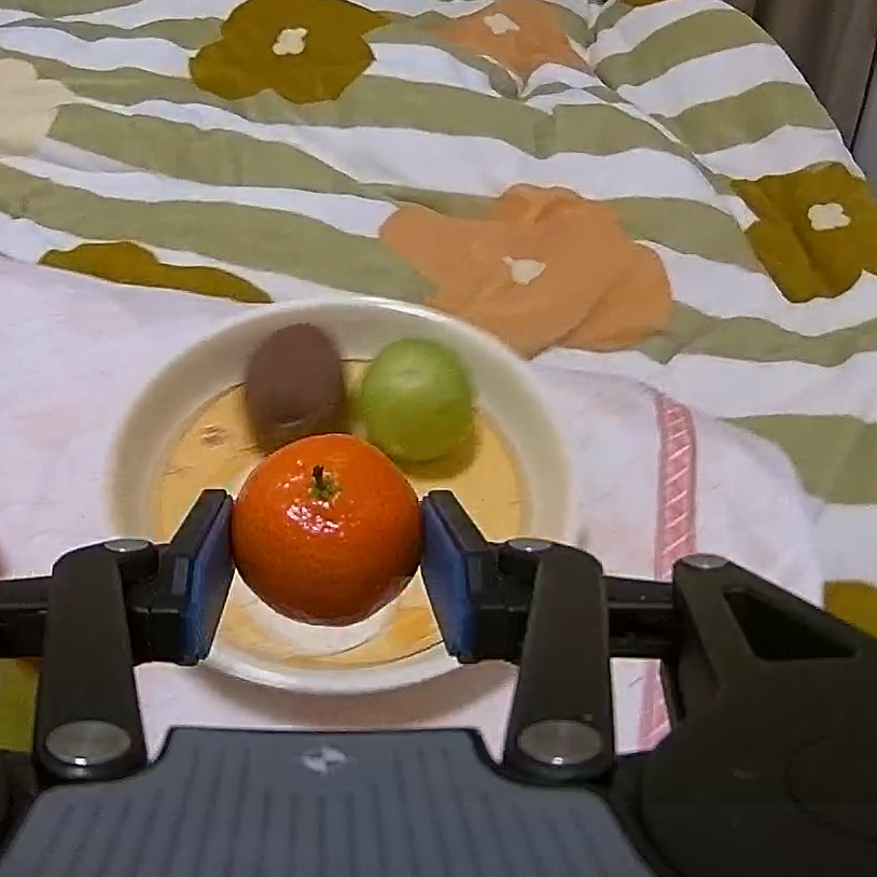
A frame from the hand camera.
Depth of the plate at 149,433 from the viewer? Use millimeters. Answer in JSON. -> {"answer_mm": 348}
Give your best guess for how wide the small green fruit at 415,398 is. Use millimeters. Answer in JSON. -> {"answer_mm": 49}
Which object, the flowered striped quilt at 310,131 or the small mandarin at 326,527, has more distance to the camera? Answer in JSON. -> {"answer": "flowered striped quilt"}
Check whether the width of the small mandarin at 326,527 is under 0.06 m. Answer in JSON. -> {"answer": true}
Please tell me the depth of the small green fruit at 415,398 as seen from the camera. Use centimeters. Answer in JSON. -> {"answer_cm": 32.9}
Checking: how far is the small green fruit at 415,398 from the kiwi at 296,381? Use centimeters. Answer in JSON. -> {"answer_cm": 5.3}
